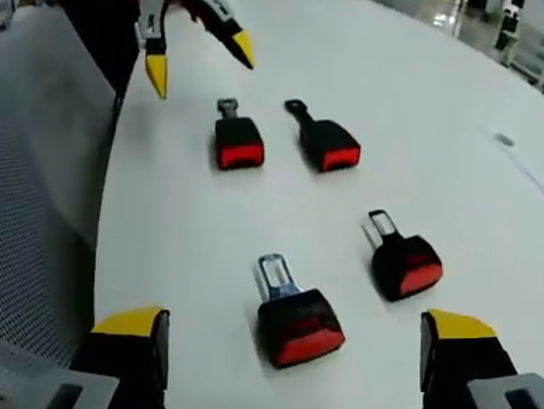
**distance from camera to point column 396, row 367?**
Looks like 0.191 metres.

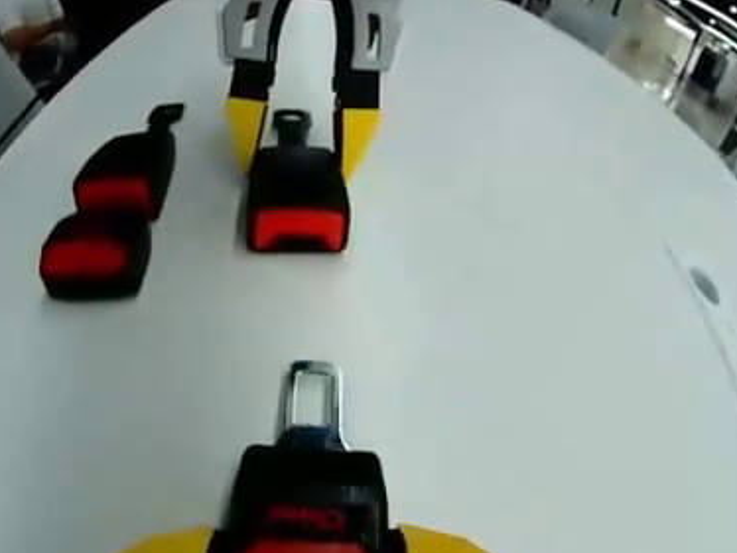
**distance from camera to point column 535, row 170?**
Looks like 0.333 metres.

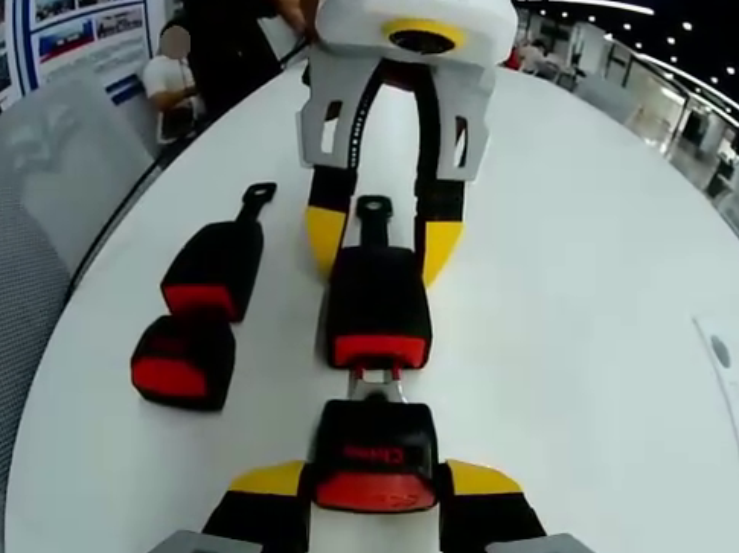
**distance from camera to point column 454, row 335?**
Looks like 0.180 metres.

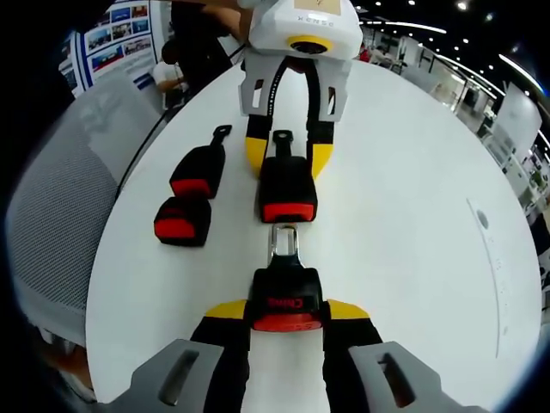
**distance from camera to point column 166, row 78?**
Looks like 1.270 metres.

